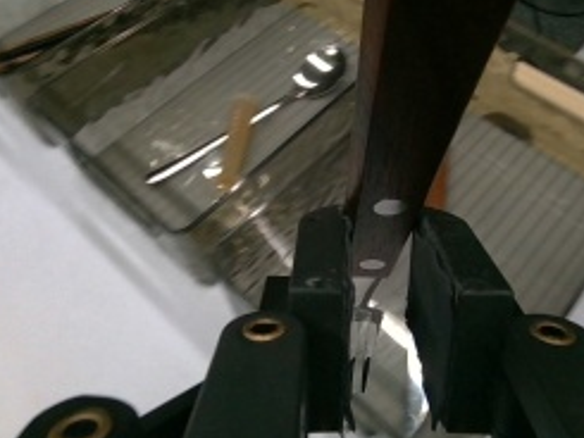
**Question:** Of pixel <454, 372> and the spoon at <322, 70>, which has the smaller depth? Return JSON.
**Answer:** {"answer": "pixel <454, 372>"}

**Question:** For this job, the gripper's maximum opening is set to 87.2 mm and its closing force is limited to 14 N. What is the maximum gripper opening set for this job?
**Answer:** 87.2 mm

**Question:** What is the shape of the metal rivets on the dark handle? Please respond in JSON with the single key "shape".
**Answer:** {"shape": "round"}

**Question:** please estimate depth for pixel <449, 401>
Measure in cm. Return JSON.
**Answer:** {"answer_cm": 7.5}

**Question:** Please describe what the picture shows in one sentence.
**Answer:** A black gripper holds a utensil by its dark, riveted handle, with a shiny metal spoon lying in a transparent tray behind it.

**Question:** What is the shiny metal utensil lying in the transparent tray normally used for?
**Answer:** Eating, stirring or serving food

